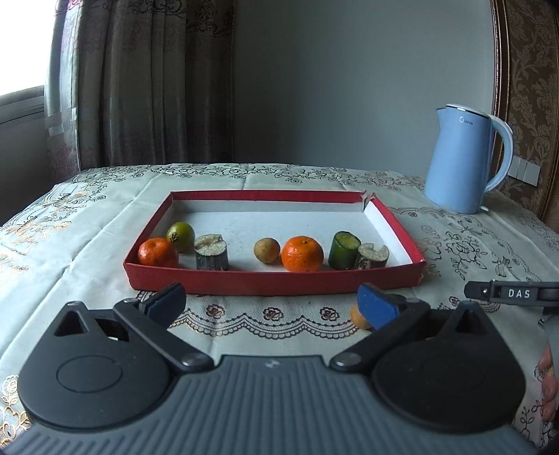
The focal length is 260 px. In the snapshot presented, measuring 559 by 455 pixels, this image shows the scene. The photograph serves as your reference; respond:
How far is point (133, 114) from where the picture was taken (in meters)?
0.724

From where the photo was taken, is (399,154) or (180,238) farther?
(399,154)

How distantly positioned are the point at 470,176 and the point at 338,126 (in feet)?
2.397

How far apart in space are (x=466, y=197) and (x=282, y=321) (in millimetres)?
492

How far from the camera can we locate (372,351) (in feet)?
0.205

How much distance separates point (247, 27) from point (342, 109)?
64.9cm

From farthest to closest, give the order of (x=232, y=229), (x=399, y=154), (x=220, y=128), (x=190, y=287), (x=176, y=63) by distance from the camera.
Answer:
(x=220, y=128) → (x=399, y=154) → (x=176, y=63) → (x=232, y=229) → (x=190, y=287)

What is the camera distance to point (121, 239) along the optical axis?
306 mm

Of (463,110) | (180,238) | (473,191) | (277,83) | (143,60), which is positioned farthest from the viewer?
(277,83)

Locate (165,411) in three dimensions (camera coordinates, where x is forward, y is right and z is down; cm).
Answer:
(4.0, -2.2, 4.0)

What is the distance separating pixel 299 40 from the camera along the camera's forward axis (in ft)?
3.235

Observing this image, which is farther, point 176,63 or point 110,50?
point 176,63

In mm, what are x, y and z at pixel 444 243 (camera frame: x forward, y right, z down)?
(341, 268, 34)

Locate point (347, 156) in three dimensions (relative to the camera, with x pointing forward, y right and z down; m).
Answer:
(1.107, 0.337, -0.289)

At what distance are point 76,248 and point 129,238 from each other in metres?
0.082

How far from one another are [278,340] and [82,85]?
795mm

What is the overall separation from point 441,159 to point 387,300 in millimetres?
515

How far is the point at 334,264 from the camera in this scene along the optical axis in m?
0.283

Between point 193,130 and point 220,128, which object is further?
point 220,128

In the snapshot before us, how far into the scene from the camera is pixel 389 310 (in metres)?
0.101

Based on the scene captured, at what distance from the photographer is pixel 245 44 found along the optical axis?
1.087 m

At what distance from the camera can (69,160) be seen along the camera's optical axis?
589mm

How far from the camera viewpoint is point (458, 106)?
408 mm
